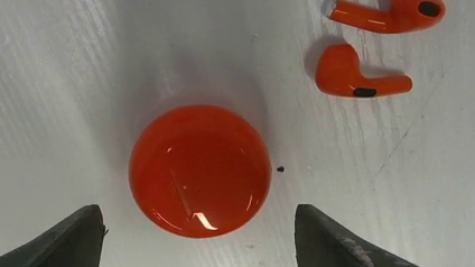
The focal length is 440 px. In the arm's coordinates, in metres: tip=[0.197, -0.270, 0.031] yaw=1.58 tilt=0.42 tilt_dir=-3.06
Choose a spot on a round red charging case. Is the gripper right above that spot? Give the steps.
Round red charging case: at (199, 165)
Spot straight below the gripper: (195, 214)
Gap right in the image: about 0.001 m
Gap up in the image: about 0.019 m
Image right, in the arm's axes = (cos(yaw), sin(yaw)) = (cos(1.58), sin(1.58)) = (-0.009, 1.000)
Image up, in the arm's axes = (-sin(yaw), cos(yaw)) = (-1.000, -0.009)
Move = gap right * image right + gap up * image up = 0.001 * (-0.009, 1.000) + 0.019 * (-1.000, -0.009) = (-0.019, 0.001) m
New position = tip + move = (0.197, -0.270) + (-0.019, 0.001) = (0.178, -0.269) m
Distance to move = sqrt((-0.019)^2 + 0.001^2) = 0.019 m
Lined up (within 0.02 m)? 0.019 < 0.02, so yes
